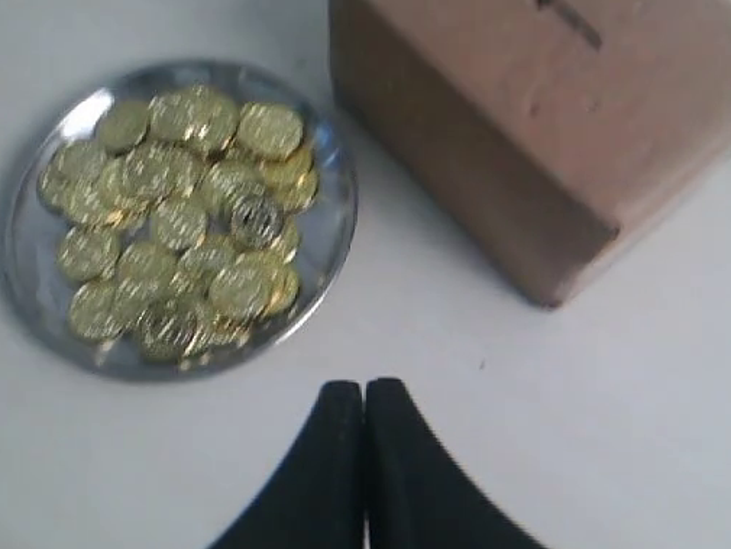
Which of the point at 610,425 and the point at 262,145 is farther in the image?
the point at 262,145

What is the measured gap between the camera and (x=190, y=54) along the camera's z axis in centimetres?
46.2

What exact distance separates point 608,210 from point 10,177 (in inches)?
13.49

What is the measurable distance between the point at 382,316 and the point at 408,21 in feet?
0.514

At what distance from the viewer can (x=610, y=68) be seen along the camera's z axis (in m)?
0.333

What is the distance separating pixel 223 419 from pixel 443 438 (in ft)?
0.375

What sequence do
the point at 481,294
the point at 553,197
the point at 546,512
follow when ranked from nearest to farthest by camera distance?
the point at 553,197 → the point at 546,512 → the point at 481,294

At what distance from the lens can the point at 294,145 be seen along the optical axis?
0.423 meters

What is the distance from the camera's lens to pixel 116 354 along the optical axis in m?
0.383

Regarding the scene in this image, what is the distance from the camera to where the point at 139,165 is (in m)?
0.422

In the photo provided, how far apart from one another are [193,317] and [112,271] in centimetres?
5.8

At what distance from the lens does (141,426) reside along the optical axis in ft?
1.227

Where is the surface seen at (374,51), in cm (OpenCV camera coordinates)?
(0.4, -11.5, 36.3)

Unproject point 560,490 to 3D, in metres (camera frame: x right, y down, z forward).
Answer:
(0.097, 0.107, 0.365)

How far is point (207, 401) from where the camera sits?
0.379 meters

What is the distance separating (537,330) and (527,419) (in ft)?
0.160

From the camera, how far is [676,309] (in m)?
0.401

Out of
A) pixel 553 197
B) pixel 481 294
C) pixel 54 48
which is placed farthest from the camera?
pixel 54 48

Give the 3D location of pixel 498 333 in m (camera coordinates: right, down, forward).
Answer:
(0.073, 0.032, 0.394)

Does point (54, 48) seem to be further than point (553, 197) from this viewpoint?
Yes

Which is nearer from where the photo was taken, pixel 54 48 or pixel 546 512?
pixel 546 512

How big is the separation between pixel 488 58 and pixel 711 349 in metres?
0.200

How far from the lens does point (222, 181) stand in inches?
16.55
